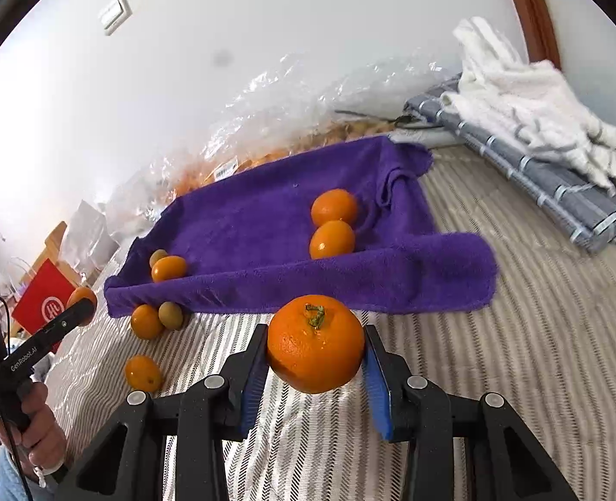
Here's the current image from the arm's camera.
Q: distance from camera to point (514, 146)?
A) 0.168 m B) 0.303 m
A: A) 0.168 m
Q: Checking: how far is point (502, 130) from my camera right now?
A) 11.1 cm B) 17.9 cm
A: B) 17.9 cm
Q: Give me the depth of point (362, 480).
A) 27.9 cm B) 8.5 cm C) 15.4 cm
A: B) 8.5 cm
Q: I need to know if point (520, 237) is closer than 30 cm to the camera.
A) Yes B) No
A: A) Yes
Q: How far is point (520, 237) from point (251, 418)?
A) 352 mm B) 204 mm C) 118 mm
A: B) 204 mm
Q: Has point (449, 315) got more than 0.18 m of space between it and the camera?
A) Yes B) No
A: B) No
